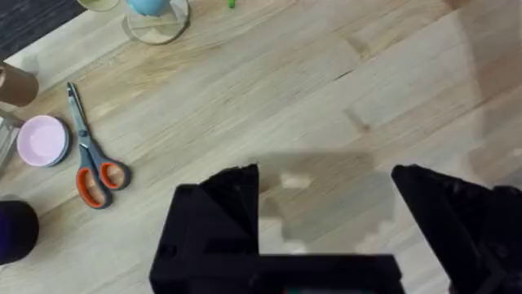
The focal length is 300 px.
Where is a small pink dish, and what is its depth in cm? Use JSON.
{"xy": [42, 140], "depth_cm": 46.6}
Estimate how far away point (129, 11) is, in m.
0.485
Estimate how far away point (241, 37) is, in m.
0.462
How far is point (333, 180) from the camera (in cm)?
41.8
